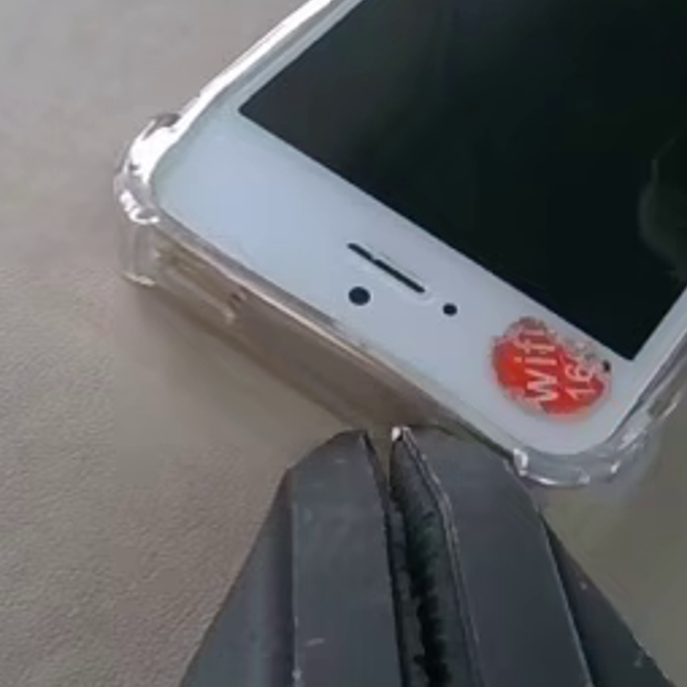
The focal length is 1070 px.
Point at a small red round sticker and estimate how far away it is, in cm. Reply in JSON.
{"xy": [553, 366], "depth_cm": 10.7}
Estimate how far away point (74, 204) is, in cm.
12.2
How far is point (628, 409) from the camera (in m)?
0.105
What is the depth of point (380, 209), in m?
0.114
